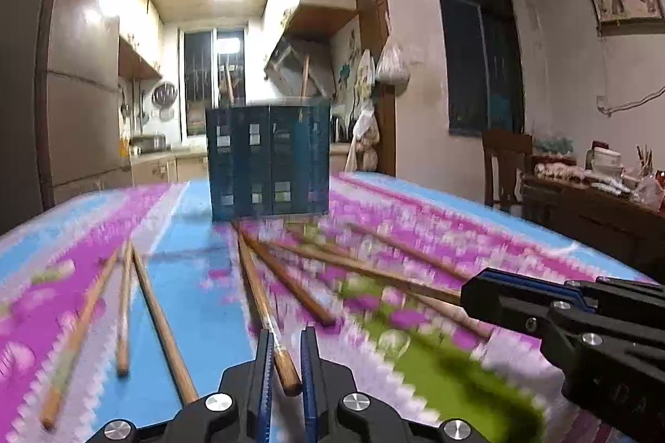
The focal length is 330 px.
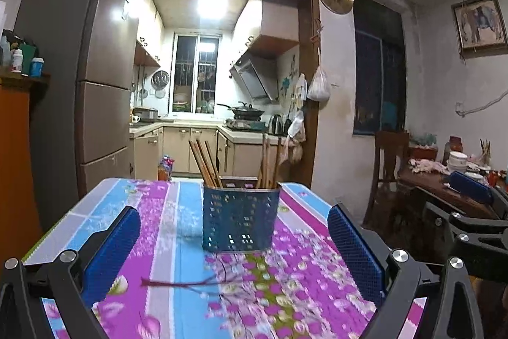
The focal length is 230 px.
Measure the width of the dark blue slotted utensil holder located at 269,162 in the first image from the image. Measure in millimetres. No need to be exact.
Approximately 142 millimetres
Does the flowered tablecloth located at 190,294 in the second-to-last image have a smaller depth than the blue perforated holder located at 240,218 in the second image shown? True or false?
True
